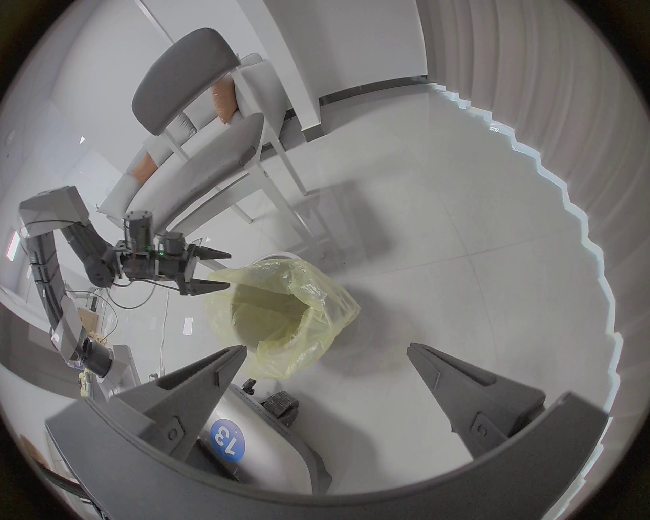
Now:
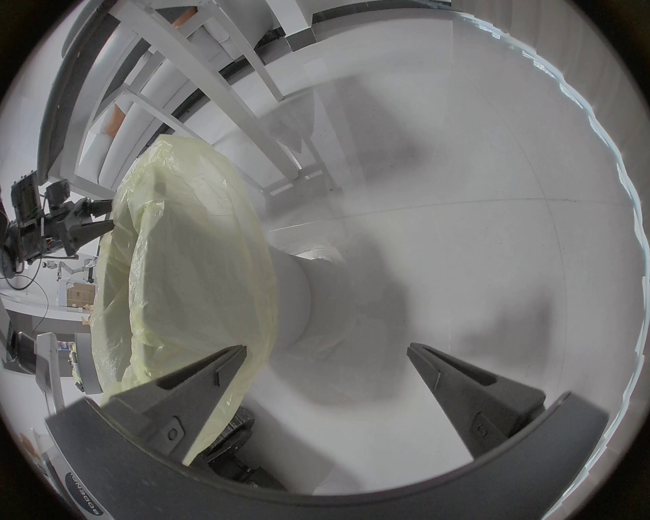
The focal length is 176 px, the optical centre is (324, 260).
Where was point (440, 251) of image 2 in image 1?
[401, 293]
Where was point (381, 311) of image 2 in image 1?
[374, 325]
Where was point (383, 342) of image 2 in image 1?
[376, 340]
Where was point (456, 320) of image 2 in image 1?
[412, 326]
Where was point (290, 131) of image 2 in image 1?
[317, 222]
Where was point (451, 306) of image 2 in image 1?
[408, 320]
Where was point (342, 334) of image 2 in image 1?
[355, 338]
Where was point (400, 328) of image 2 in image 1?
[384, 332]
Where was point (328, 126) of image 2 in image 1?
[340, 223]
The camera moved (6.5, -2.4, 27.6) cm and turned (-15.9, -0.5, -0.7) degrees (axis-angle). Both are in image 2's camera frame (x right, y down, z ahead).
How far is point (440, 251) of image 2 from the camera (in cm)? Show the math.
In image 1: (401, 293)
Lens distortion: too large to triangulate
Depth ≈ 23.0 cm
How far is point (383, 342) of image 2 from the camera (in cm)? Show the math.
In image 1: (376, 340)
Lens distortion: too large to triangulate
Depth ≈ 23.5 cm
